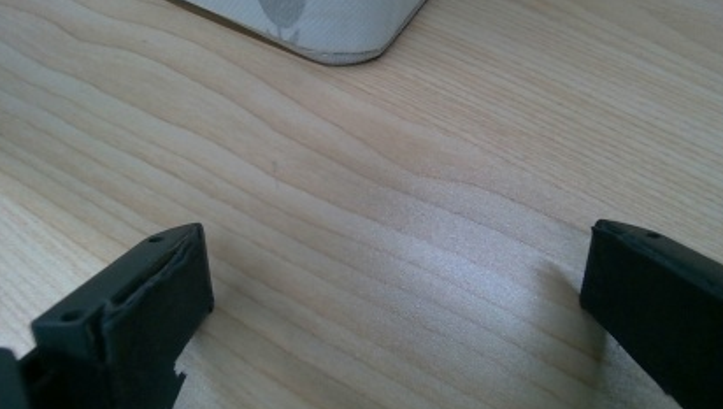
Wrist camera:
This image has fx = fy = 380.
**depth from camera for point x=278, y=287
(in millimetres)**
It's 99 mm away.

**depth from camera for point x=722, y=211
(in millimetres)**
It's 109 mm away.

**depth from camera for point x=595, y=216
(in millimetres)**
It's 108 mm away.

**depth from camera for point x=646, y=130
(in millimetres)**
It's 121 mm away.

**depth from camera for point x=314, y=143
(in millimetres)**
It's 119 mm away.

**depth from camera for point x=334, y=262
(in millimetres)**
It's 102 mm away.

